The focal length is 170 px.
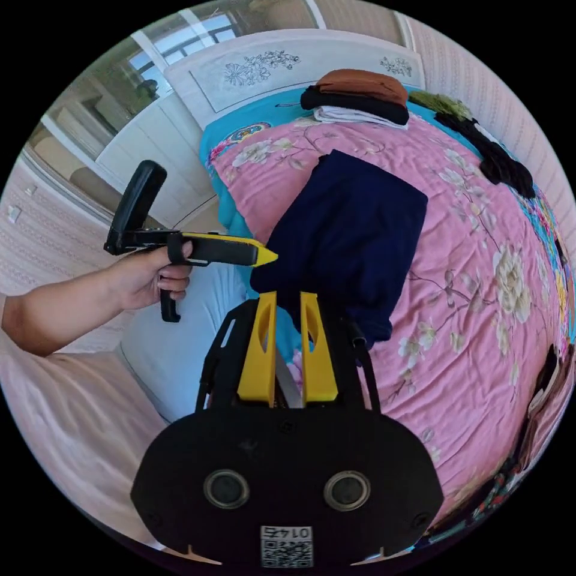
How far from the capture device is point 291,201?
0.28m

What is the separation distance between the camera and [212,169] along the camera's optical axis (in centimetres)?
47.9

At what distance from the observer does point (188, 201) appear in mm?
1043

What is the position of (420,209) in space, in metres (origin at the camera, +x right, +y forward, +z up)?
(0.221, 0.209, 0.145)

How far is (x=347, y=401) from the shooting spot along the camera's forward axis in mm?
55

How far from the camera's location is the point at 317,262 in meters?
0.22

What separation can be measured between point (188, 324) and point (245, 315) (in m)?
0.21

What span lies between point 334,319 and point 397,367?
0.16m

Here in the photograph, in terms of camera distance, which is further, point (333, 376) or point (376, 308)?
point (376, 308)

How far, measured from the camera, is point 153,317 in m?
0.23

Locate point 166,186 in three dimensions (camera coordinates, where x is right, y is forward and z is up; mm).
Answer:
(-852, 840, 754)

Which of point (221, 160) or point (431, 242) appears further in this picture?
point (221, 160)

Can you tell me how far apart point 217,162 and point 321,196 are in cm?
40.4

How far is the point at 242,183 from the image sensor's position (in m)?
0.33

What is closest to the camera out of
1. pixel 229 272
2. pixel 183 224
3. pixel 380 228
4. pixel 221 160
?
pixel 380 228

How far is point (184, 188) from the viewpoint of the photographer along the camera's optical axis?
0.94 m

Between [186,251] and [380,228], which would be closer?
[186,251]

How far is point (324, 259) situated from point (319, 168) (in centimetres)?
17.3

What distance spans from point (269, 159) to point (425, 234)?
361 millimetres

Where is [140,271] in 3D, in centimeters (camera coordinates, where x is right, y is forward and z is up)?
(-15.6, 13.5, 2.5)

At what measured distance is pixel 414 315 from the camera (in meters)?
0.19

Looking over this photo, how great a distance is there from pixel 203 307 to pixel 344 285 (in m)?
0.23

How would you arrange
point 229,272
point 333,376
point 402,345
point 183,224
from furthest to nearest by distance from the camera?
point 183,224, point 229,272, point 402,345, point 333,376
